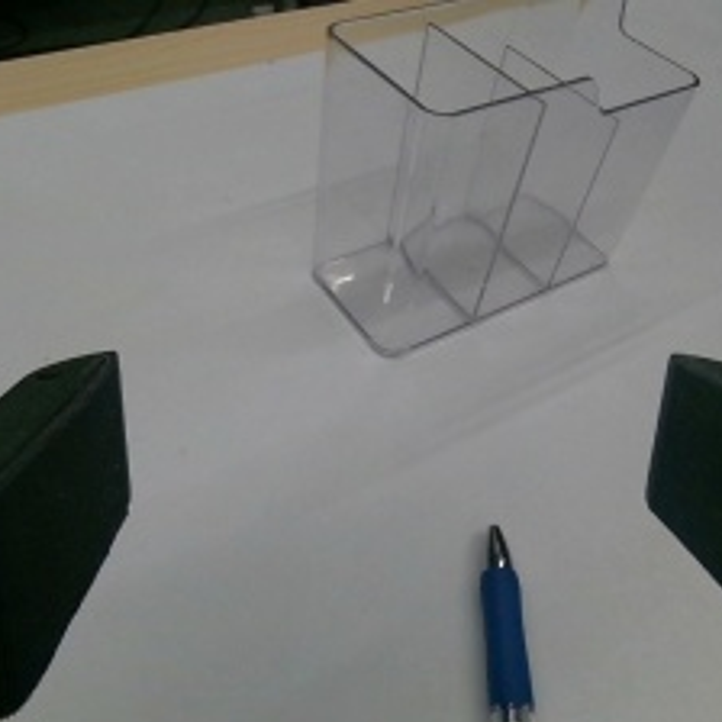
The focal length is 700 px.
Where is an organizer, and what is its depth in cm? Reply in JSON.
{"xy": [504, 107], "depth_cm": 20.0}
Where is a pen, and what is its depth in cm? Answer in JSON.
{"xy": [504, 626], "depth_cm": 19.5}
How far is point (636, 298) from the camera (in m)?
0.303
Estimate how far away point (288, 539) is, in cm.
21.7
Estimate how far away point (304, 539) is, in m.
0.217
